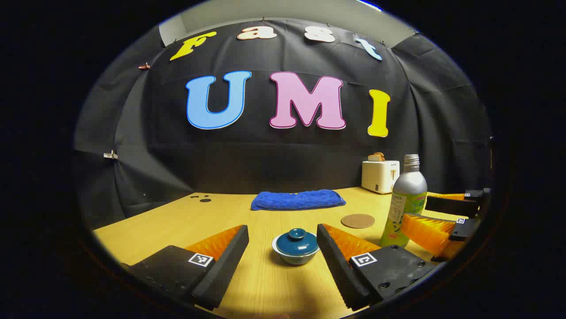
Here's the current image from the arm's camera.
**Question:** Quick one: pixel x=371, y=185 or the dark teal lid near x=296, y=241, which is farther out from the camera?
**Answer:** Pixel x=371, y=185.

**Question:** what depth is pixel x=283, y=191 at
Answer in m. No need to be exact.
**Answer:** 0.67 m.

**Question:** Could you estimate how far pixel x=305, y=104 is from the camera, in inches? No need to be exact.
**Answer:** 23 in.

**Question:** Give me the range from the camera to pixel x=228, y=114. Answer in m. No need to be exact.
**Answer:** 0.55 m.

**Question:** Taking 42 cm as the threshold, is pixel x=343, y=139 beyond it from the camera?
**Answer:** Yep.

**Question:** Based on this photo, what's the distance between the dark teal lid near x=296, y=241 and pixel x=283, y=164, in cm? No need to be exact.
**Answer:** 49 cm.

